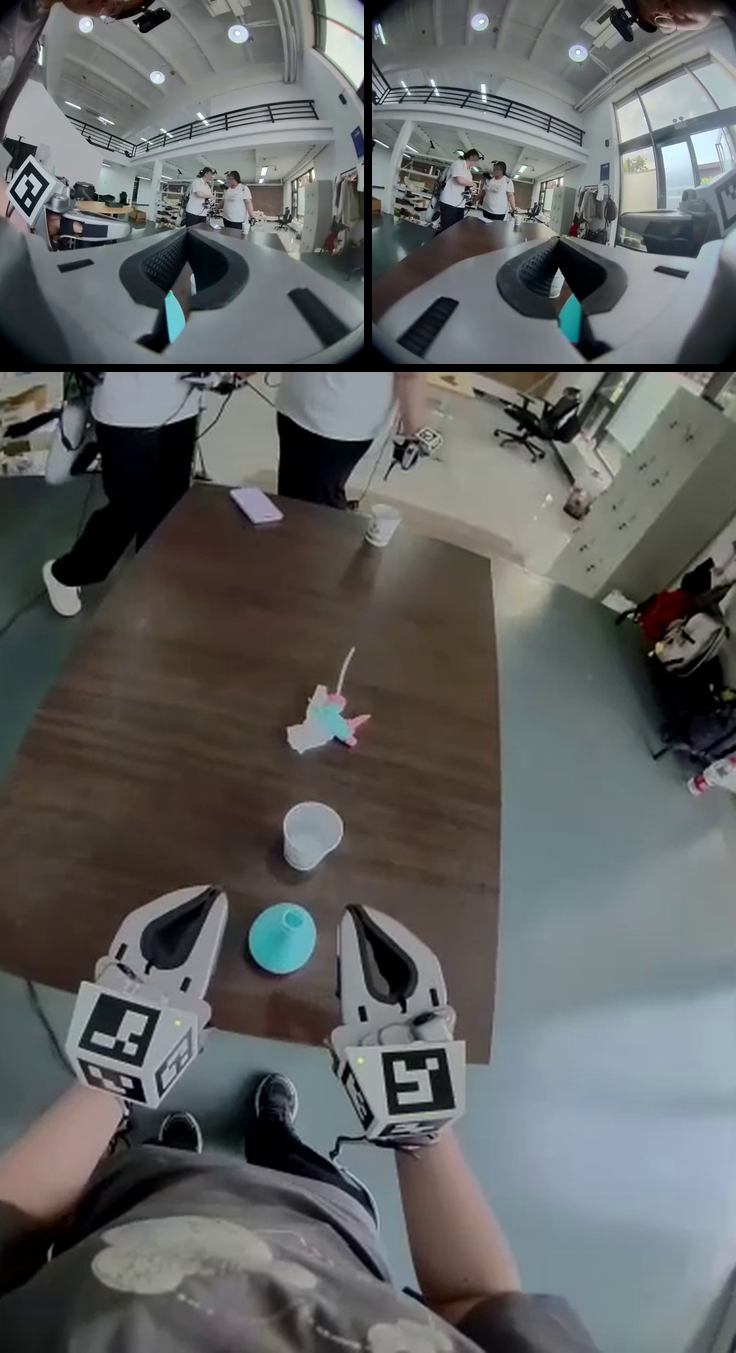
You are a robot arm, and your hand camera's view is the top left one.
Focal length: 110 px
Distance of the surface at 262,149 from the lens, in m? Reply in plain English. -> Looking through the camera, the surface at 262,149 is about 2.534 m away.
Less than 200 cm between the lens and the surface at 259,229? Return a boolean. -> False
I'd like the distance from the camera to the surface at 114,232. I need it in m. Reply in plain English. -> The z-distance from the camera to the surface at 114,232 is 0.149 m.
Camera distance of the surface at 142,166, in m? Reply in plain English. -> From where the picture was taken, the surface at 142,166 is about 5.532 m away.
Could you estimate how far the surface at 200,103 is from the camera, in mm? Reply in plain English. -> The surface at 200,103 is at a depth of 3494 mm.
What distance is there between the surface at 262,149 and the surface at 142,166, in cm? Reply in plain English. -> The Euclidean distance from the surface at 262,149 to the surface at 142,166 measures 535.4 cm.
